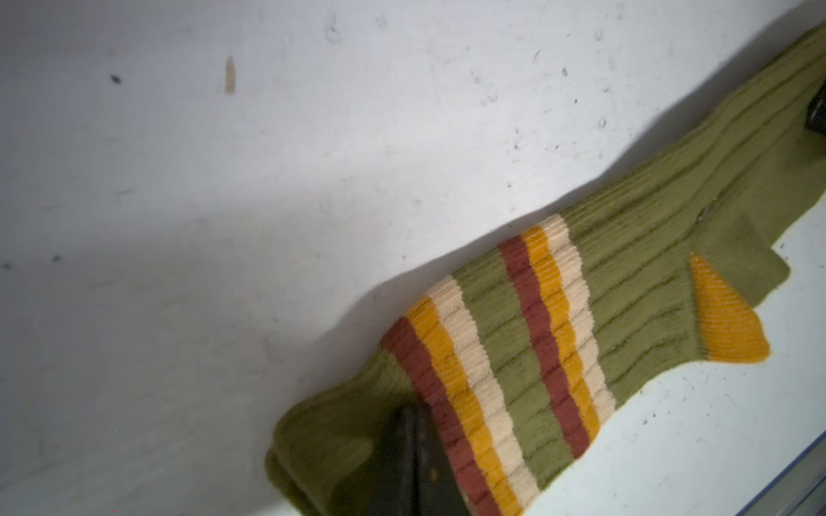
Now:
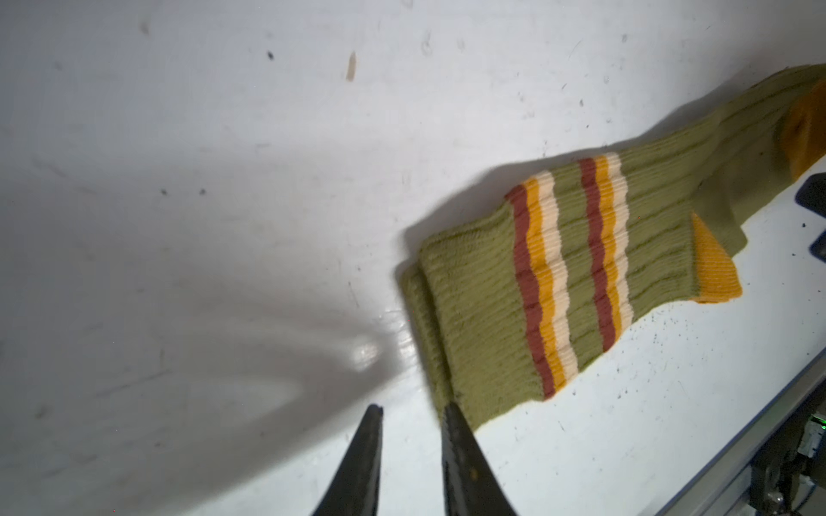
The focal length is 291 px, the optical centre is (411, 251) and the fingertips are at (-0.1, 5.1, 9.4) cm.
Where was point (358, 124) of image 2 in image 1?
[248, 147]
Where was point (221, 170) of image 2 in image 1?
[77, 230]
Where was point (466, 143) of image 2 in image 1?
[405, 149]
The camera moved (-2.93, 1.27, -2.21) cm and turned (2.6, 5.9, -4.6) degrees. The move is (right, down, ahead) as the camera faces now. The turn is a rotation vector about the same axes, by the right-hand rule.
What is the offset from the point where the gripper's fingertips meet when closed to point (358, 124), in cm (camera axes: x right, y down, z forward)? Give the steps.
Same point in image 1: (248, 147)
Lens distortion: small
Without the rotation = (248, 147) rotated by (-2.6, -5.9, 4.6) degrees = (218, 141)
Shift in x = 218 - 358 = -140 px
Pixels from centre = 218 - 411 = -193 px
Depth = (focal length × move right - pixels from centre × move ahead) / shift = (291 × (-2.93) - (-193) × (-2.21)) / (-140) = (-852.63 - 426.53) / (-140) = -1279.16 / (-140) = 9.1 cm
Right of the camera ≈ -1.7 cm
Down from the camera ≈ -3.7 cm
Offset = (right, down, depth) - fingertips = (-1.7, -3.7, 9.1) - (-0.1, 5.1, 9.4) = (-1.6, -8.8, -0.3) cm
Would closing now pinch that exact spot? no
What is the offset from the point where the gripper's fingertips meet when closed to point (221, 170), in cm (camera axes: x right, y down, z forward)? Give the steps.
Same point in image 1: (77, 230)
Lens distortion: small
Without the rotation = (77, 230) rotated by (-2.6, -5.9, 4.6) degrees = (3, 210)
Shift in x = 3 - 221 = -218 px
Pixels from centre = 3 - 411 = -408 px
Depth = (focal length × move right - pixels from centre × move ahead) / shift = (291 × (-2.93) - (-408) × (-2.21)) / (-218) = (-852.63 - 901.68) / (-218) = -1754.31 / (-218) = 8.0 cm
Right of the camera = (x - centre x) × depth / focal length = (221 - 411) × 8.0 / 291 = -5.2 cm
Down from the camera = (y - centre y) × depth / focal length = (170 - 251) × 8.0 / 291 = -2.2 cm
Offset = (right, down, depth) - fingertips = (-5.2, -2.2, 8.0) - (-0.1, 5.1, 9.4) = (-5.1, -7.3, -1.4) cm
Would closing now pinch that exact spot? no
